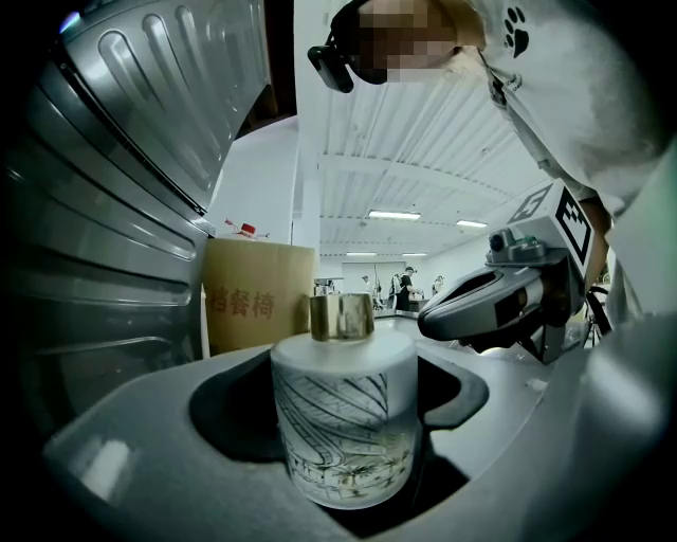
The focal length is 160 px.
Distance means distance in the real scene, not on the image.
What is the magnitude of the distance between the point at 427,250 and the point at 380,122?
4.639 metres

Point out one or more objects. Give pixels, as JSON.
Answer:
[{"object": "frosted white bottle", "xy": [341, 419]}]

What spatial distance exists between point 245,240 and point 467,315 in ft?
2.084

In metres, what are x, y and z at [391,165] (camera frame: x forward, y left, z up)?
(2.038, -0.748, 1.496)

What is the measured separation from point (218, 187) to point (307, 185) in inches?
80.02

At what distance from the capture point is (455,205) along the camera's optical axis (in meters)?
3.141

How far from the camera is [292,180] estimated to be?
123.0 centimetres

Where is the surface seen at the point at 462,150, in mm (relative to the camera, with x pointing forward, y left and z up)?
(1686, -1799, 1730)

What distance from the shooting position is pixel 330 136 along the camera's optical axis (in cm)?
166.6

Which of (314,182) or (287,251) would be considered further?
(314,182)

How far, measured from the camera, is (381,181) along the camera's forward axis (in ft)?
8.111

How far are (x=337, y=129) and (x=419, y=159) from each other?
129.7 cm

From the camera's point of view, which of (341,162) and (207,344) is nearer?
(207,344)

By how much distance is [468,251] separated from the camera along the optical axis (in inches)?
176.98

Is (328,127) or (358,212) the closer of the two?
(328,127)

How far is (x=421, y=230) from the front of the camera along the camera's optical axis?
176.45 inches

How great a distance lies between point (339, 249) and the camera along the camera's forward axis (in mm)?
4971

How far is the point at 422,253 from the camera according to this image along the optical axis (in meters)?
5.255
